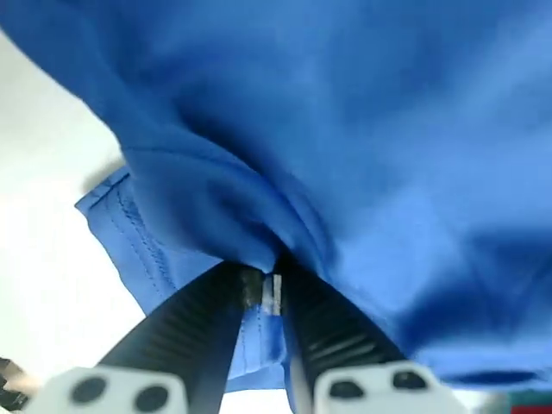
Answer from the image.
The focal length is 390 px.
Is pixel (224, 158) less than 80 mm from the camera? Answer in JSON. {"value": false}
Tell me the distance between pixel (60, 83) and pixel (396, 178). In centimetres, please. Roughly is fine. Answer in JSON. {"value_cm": 11}
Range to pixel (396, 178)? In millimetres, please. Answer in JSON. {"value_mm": 120}
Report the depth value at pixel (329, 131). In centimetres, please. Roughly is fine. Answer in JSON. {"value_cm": 12}
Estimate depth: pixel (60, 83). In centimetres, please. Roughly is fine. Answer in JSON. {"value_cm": 12}
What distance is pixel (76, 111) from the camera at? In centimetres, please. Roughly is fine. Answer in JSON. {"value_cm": 12}
